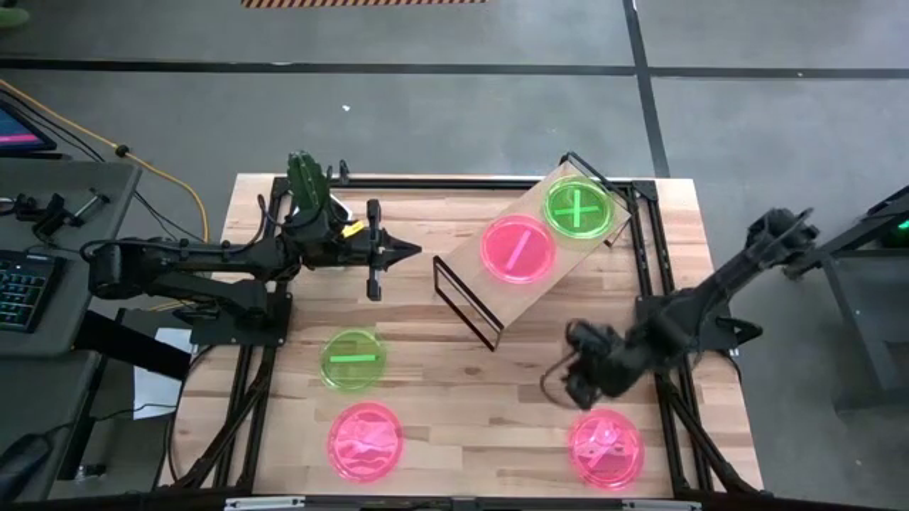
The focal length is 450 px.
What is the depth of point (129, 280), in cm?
68.1
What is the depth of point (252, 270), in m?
0.783
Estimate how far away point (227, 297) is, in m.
0.868
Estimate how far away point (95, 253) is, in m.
0.698
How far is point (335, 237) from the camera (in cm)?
81.3
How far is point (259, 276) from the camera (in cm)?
79.3
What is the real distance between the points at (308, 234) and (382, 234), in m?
0.134
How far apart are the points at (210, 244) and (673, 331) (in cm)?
74.0
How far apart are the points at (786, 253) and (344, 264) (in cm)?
70.0
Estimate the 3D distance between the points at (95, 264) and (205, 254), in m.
0.153
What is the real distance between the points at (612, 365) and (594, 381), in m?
0.123
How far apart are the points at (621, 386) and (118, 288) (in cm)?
77.2
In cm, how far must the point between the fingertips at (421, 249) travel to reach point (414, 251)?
1.6
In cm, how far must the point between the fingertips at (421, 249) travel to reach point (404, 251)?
3.3
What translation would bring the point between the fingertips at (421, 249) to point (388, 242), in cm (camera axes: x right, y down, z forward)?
-5.7, -1.3, -2.0
